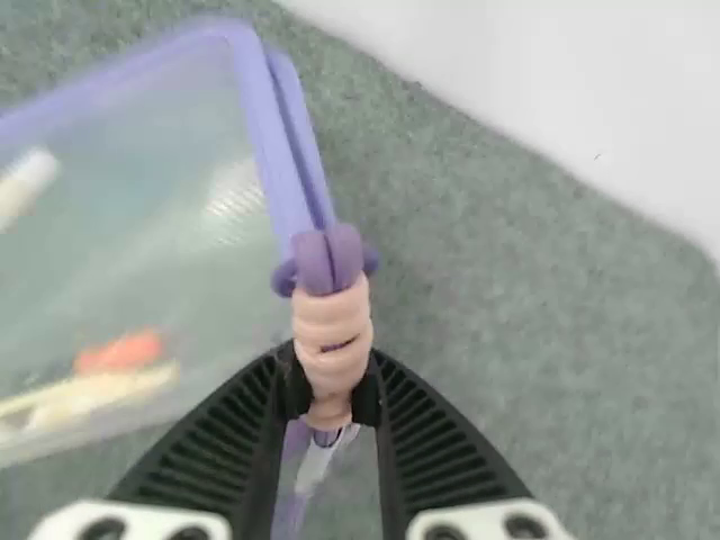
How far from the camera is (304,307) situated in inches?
4.09

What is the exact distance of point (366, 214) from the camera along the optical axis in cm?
33.5

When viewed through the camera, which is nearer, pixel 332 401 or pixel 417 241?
pixel 332 401

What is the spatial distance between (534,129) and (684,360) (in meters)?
0.24

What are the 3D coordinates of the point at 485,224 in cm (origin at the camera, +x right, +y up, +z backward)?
(8.6, 3.5, -38.2)

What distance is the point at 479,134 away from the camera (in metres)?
0.41

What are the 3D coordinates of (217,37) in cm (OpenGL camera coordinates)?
(-5.1, 7.8, -17.0)

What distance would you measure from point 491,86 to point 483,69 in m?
0.02

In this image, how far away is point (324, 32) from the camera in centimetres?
35.8

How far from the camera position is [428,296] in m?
0.34

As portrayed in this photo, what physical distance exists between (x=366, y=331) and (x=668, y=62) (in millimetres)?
320

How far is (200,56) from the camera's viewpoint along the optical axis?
175 mm

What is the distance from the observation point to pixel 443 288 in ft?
1.13

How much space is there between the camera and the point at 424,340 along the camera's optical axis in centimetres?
32.6

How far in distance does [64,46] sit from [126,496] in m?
0.29

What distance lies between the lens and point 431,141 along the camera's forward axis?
0.38 meters

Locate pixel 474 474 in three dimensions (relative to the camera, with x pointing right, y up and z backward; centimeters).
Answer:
(1.8, -3.5, -8.6)

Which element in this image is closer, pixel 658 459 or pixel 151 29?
pixel 151 29

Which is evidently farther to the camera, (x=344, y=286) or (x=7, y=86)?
(x=7, y=86)

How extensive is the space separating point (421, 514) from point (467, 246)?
0.30 meters

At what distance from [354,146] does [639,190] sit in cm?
25.7

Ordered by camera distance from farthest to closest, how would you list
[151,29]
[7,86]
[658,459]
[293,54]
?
[658,459], [293,54], [151,29], [7,86]

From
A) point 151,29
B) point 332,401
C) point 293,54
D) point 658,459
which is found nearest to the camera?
point 332,401
